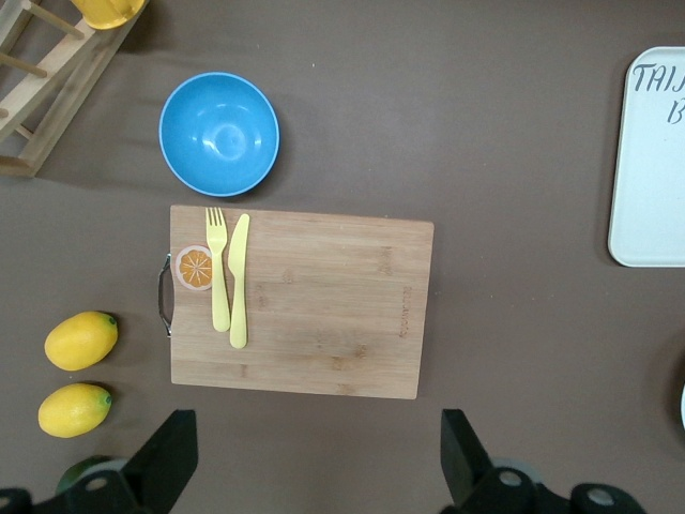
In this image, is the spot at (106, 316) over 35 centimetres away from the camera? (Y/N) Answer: Y
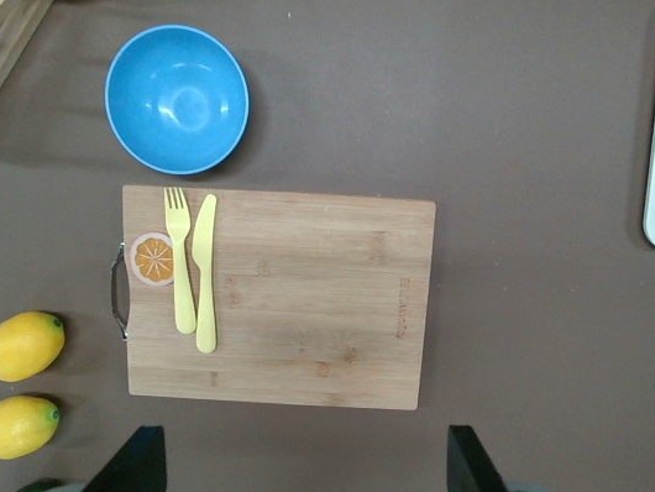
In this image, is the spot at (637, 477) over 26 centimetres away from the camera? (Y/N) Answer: Y
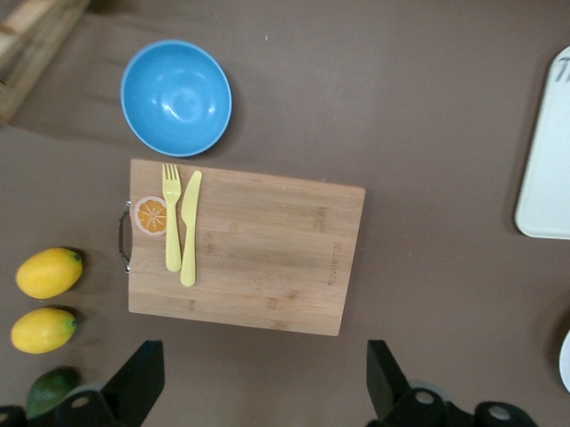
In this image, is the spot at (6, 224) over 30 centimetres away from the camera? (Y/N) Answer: Y
